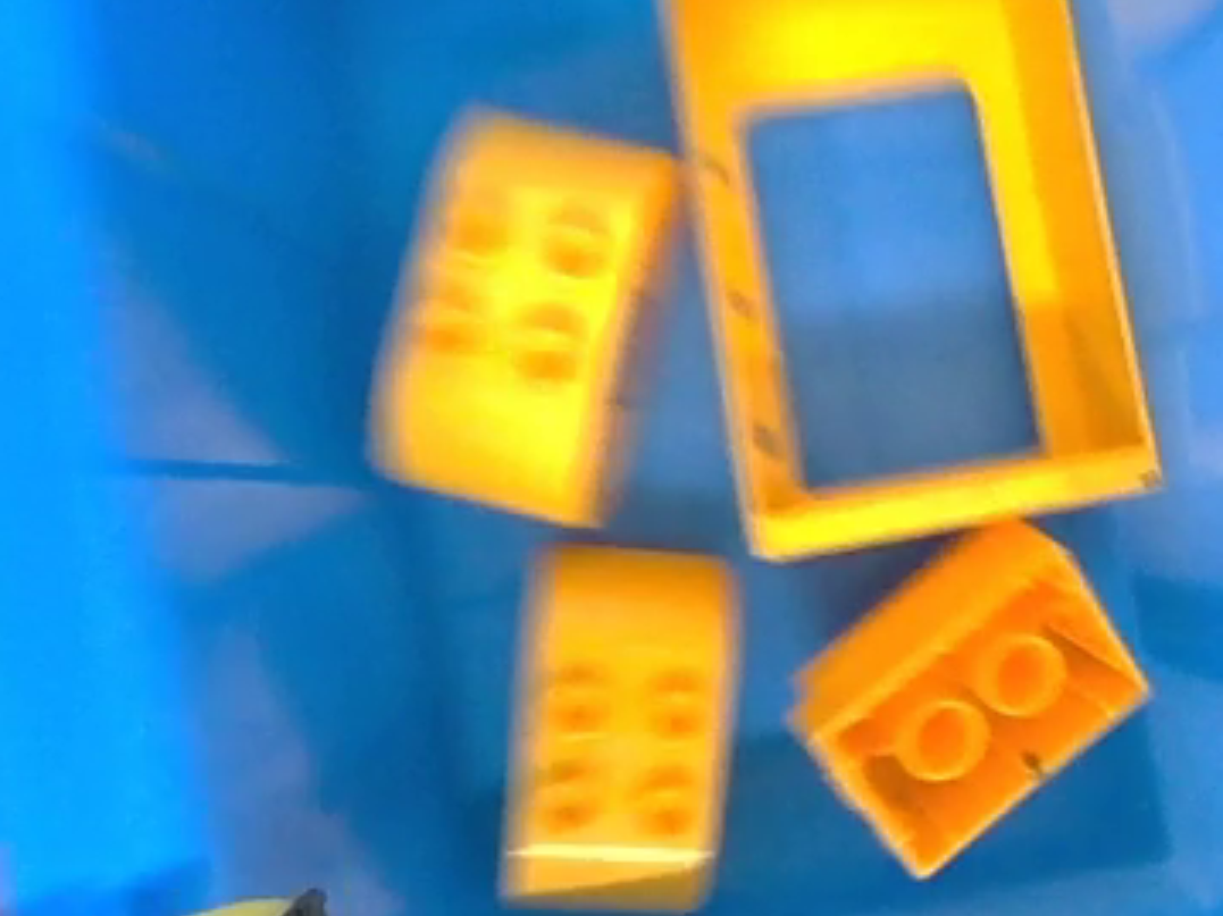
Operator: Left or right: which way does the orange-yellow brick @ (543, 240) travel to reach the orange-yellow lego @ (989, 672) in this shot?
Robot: Right.
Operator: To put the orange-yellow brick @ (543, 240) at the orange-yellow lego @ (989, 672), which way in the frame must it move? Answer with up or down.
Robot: Down.
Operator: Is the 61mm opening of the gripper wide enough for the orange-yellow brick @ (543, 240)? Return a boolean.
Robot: True
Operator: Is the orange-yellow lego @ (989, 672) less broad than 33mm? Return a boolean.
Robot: False
